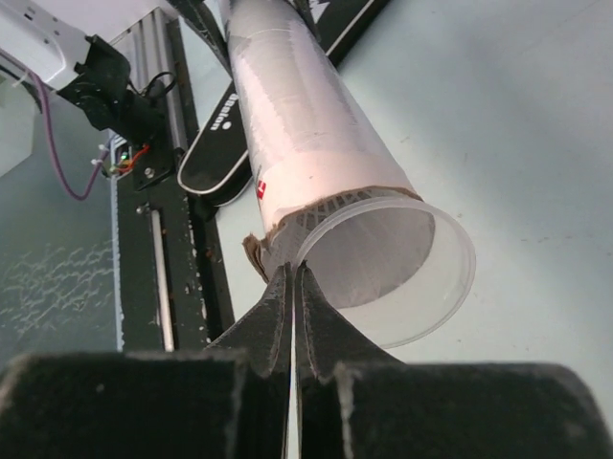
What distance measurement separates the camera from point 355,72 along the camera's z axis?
49.8cm

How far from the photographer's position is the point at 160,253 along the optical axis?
20.30 inches

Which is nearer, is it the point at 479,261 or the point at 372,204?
the point at 372,204

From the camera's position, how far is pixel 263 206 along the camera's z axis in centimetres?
16.2

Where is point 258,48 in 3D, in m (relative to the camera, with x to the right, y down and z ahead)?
(-0.028, -0.103, 0.234)

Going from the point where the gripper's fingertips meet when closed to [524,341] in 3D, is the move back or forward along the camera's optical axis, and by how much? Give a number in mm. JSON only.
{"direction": "forward", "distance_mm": 169}

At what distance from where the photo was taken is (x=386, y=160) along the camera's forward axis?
16.0 cm

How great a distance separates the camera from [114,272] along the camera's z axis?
53.7 centimetres

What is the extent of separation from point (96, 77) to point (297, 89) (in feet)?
1.334

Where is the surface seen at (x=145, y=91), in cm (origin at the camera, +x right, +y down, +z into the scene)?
(-25.9, -22.1, 65.3)

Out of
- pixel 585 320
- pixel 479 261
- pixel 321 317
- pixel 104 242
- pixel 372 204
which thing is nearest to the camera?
pixel 321 317

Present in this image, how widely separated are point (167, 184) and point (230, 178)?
0.135 meters

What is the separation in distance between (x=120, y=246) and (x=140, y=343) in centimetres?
14.8

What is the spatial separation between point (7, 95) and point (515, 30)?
0.879 metres

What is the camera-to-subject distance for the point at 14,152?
75.5 cm

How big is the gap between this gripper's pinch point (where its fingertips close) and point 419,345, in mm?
237

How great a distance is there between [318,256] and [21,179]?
0.786m

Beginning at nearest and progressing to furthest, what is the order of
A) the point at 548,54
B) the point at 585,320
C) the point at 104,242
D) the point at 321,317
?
the point at 321,317, the point at 585,320, the point at 548,54, the point at 104,242

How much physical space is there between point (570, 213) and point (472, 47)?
0.697 ft

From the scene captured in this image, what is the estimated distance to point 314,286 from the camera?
0.122 m

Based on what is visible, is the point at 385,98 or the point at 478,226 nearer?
the point at 478,226

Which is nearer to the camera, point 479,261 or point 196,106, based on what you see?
point 479,261

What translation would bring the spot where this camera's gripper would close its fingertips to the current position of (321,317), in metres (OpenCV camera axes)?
(0.008, 0.004, -0.052)

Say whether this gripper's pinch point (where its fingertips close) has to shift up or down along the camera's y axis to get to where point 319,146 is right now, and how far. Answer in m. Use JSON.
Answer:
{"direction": "up", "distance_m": 0.049}

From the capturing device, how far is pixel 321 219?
0.145 m

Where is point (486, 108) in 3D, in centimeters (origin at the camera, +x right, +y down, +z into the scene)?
(17.7, -11.9, 40.9)

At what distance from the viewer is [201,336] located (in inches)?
17.45
